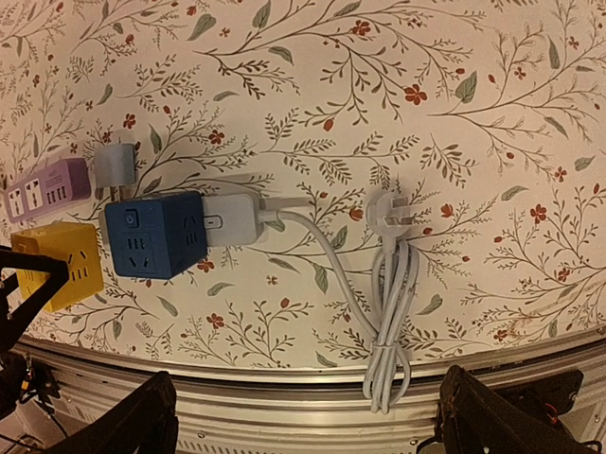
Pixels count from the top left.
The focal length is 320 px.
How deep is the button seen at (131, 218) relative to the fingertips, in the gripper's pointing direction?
0.13 m

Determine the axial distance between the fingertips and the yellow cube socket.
0.12 m

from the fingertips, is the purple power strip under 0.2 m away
No

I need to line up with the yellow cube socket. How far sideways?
Left: 0.18 m

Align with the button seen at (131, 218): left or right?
Left

